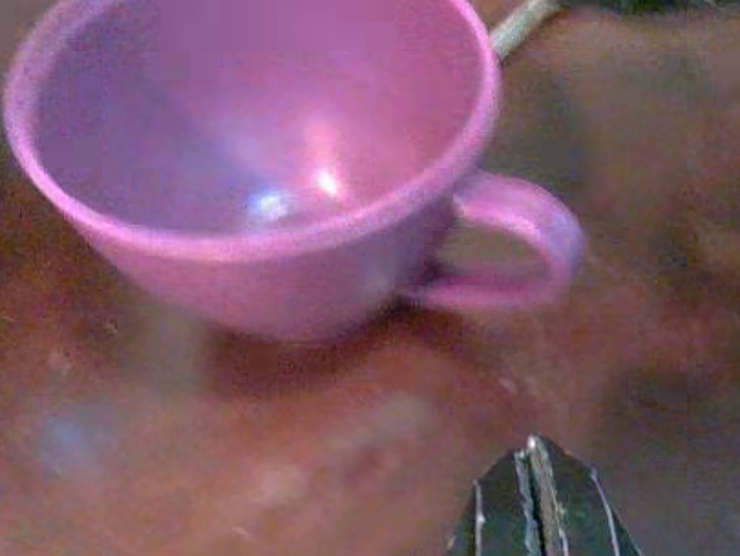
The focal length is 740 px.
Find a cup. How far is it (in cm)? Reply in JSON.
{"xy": [262, 138], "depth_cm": 20.7}
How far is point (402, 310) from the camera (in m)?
0.206
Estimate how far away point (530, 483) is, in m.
0.095
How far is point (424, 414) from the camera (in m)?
0.190
